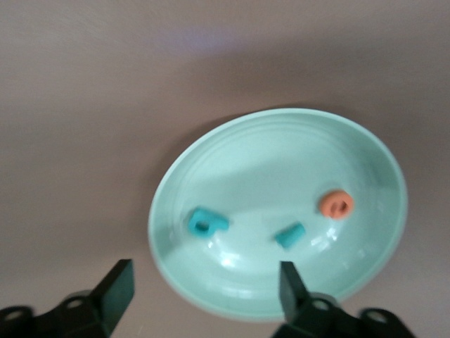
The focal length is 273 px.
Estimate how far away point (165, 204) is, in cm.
20.6
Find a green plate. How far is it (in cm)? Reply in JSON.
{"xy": [247, 162], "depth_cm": 20.7}
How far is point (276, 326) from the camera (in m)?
0.300
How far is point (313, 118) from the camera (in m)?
0.181
